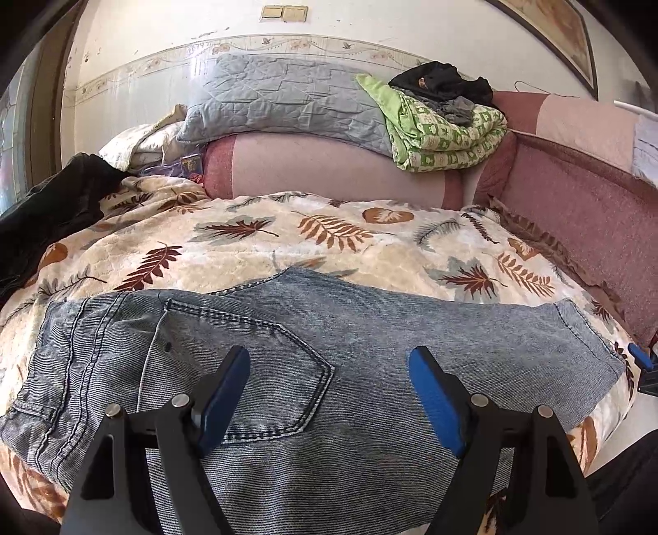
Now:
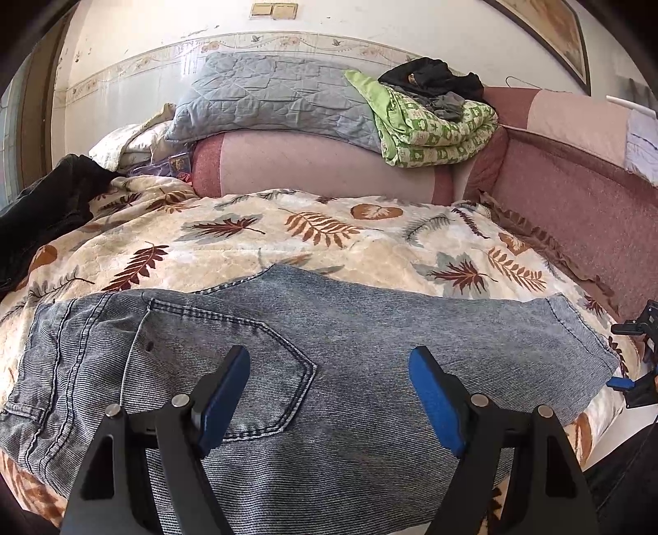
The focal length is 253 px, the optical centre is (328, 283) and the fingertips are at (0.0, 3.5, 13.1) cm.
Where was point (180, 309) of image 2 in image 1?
[197, 310]
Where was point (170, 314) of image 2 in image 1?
[187, 314]
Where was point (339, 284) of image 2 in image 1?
[354, 288]
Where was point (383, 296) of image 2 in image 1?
[397, 300]
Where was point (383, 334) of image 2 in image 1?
[398, 337]
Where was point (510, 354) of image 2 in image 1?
[520, 358]
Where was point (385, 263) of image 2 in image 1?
[398, 267]
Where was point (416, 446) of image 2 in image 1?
[430, 446]
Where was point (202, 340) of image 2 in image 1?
[220, 341]
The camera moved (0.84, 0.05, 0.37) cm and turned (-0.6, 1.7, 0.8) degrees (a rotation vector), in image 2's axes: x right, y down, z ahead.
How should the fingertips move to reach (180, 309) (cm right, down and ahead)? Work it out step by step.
In image 1: (197, 310)
Lens distortion: too large to triangulate
Estimated depth ≈ 17.7 cm
Right of the camera ≈ -11.8 cm
Down from the camera ≈ 2.1 cm
From the fingertips = (right, down, depth) − fingertips = (-11.8, 2.1, 17.7) − (0.0, 3.5, 13.1) = (-11.8, -1.4, 4.6) cm
Between the fingers? no
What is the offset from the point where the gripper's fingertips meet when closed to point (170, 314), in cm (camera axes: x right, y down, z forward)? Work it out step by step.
In image 1: (187, 314)
Lens distortion: too large to triangulate
Estimated depth ≈ 17.0 cm
Right of the camera ≈ -12.4 cm
Down from the camera ≈ 2.4 cm
From the fingertips = (right, down, depth) − fingertips = (-12.4, 2.4, 17.0) − (0.0, 3.5, 13.1) = (-12.4, -1.1, 3.9) cm
Between the fingers? no
